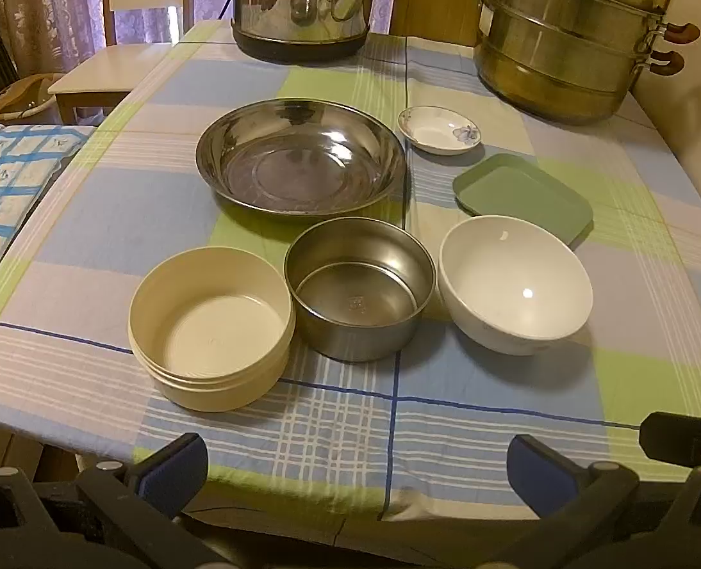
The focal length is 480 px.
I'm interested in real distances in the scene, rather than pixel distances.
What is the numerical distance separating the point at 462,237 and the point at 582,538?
12.61 inches

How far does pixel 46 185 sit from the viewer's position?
0.871 meters

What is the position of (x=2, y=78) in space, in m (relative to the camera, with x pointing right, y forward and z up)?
(-1.654, 1.681, 1.027)

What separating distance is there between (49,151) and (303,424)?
101.1 centimetres

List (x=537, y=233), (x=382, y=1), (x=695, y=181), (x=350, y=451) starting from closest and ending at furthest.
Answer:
(x=350, y=451) < (x=537, y=233) < (x=695, y=181) < (x=382, y=1)

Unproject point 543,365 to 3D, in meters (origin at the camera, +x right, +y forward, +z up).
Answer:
(0.157, 0.364, -0.064)

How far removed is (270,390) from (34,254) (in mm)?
280

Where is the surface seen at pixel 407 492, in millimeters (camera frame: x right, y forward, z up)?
(37, 290, -135)

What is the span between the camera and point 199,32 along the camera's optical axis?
0.750 m

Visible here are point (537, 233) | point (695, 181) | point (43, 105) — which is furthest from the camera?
point (43, 105)

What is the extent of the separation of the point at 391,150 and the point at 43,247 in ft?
1.215

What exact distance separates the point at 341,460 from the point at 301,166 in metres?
0.314

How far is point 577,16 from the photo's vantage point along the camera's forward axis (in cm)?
51.1

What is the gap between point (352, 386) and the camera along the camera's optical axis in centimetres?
34.1

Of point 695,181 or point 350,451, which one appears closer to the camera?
point 350,451

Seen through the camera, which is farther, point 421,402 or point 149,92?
point 149,92

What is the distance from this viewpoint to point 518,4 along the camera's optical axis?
0.550 m

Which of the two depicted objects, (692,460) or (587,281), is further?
(587,281)

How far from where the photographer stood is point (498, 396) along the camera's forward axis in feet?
1.125

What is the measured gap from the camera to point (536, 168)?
1.736ft

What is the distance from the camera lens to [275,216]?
40.8 cm

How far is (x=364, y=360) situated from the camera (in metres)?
0.350

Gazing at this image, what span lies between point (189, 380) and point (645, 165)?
67.4 cm
